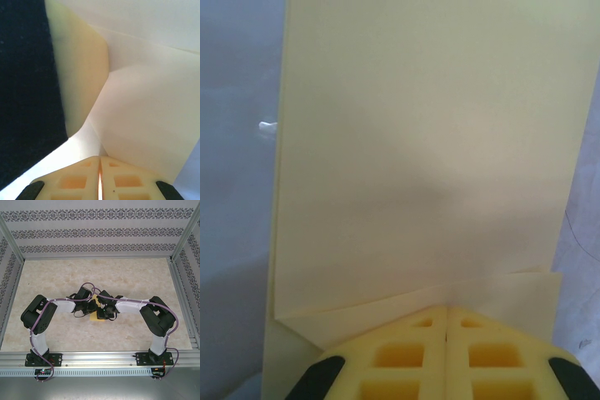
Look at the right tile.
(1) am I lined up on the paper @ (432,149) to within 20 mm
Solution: No.
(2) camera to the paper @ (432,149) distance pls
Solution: About 76 mm.
